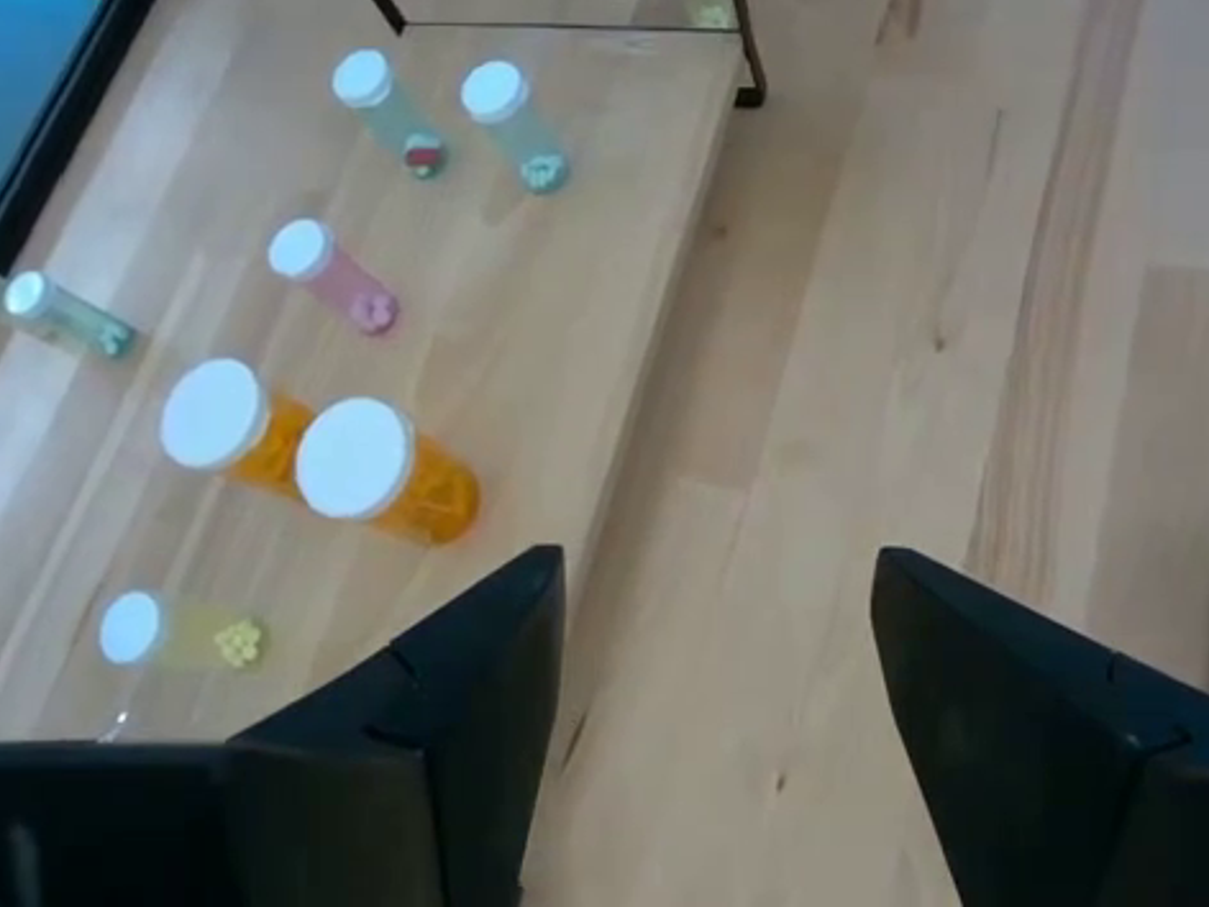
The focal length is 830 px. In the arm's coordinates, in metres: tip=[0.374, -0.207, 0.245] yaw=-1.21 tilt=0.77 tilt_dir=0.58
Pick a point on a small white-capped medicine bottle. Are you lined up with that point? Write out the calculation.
Small white-capped medicine bottle: pixel (495, 96)
Where the gripper would land, going straight down: (799, 732)
Error right in the picture ~ -0.100 m
Error up in the picture ~ 0.240 m
Picture right, in the arm's axes = (cos(yaw), sin(yaw)) = (cos(-1.21), sin(-1.21)) = (0.353, -0.936)
Picture up, in the arm's axes = (-sin(yaw), cos(yaw)) = (0.936, 0.353)
Move = error right * picture right + error up * picture up = -0.100 * (0.353, -0.936) + 0.240 * (0.936, 0.353) = (0.189, 0.178) m
Goal = tip + move = (0.374, -0.207) + (0.189, 0.178) = (0.563, -0.029) m
Length of the move = sqrt(0.189**2 + 0.178**2) = 0.260 m
Lined up (within 0.02 m)? 0.260 >= 0.02, so no
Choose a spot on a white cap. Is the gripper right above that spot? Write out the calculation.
White cap: pixel (354, 467)
Where the gripper would land, going straight down: (799, 732)
Error right in the picture ~ -0.146 m
Error up in the picture ~ 0.084 m
Picture right, in the arm's axes = (cos(yaw), sin(yaw)) = (cos(-1.21), sin(-1.21)) = (0.353, -0.936)
Picture up, in the arm's axes = (-sin(yaw), cos(yaw)) = (0.936, 0.353)
Move = error right * picture right + error up * picture up = -0.146 * (0.353, -0.936) + 0.084 * (0.936, 0.353) = (0.027, 0.166) m
Goal = tip + move = (0.374, -0.207) + (0.027, 0.166) = (0.401, -0.041) m
Length of the move = sqrt(0.027**2 + 0.166**2) = 0.168 m
Lined up (within 0.02 m)? 0.168 >= 0.02, so no
